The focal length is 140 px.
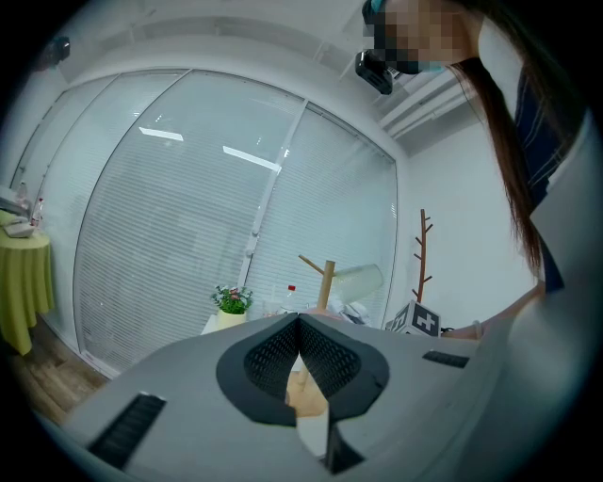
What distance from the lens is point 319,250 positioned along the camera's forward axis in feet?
2.62

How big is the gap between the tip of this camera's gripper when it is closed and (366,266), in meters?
0.23

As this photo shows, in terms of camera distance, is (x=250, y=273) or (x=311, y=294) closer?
(x=250, y=273)

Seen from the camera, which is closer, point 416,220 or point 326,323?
point 326,323

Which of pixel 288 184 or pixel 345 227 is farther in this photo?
pixel 345 227

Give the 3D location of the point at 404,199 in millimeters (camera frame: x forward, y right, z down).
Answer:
(1179, 1014, -403)

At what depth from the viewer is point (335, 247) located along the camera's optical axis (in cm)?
84.1

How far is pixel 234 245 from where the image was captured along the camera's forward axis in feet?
2.07

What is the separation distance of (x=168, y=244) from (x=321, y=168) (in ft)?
3.14

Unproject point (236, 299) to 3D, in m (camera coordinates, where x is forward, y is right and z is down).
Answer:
(0.495, -0.247, 0.228)

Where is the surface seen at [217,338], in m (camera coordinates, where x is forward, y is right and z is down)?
(0.064, -0.047, 0.055)

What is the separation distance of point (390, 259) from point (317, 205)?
2.448ft

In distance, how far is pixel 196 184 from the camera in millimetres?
583

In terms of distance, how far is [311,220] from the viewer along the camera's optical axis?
0.80 m

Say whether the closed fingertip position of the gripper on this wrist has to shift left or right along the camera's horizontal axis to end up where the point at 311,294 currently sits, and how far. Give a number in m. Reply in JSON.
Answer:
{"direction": "right", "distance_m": 0.052}

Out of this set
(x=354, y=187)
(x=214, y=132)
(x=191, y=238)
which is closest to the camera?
(x=191, y=238)

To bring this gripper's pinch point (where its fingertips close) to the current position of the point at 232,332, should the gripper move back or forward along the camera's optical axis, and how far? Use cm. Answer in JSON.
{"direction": "back", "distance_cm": 3.8}

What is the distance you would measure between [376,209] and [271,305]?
39.00 inches

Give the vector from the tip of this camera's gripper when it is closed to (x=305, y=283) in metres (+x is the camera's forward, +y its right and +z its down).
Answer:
(0.638, 0.020, 0.182)

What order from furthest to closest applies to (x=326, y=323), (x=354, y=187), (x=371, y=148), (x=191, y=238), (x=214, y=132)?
(x=371, y=148)
(x=354, y=187)
(x=214, y=132)
(x=191, y=238)
(x=326, y=323)

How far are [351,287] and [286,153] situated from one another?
830 millimetres

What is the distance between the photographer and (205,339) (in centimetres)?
6.0

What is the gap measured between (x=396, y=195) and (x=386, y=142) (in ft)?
2.06

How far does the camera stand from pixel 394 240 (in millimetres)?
1068

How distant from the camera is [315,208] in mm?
816

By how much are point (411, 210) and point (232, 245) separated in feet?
5.16

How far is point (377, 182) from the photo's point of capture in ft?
3.50
